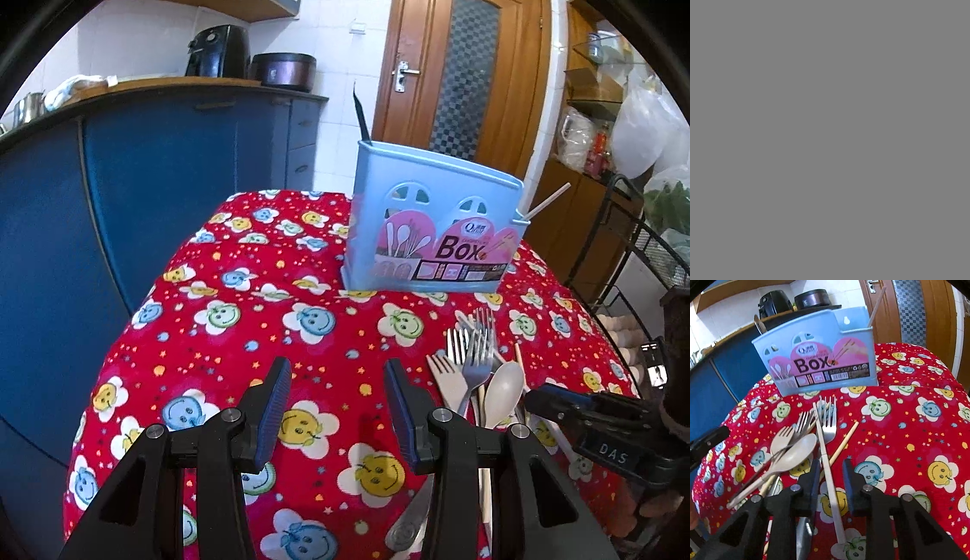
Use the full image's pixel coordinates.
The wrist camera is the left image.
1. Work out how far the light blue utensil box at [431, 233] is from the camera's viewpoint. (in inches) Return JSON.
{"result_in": 8.4}
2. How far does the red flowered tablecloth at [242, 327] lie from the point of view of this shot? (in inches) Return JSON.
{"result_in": 7.6}
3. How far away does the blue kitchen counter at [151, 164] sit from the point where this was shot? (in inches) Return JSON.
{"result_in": 15.2}
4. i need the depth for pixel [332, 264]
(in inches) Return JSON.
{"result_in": 11.8}
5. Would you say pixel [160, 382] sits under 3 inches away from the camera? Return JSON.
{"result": false}
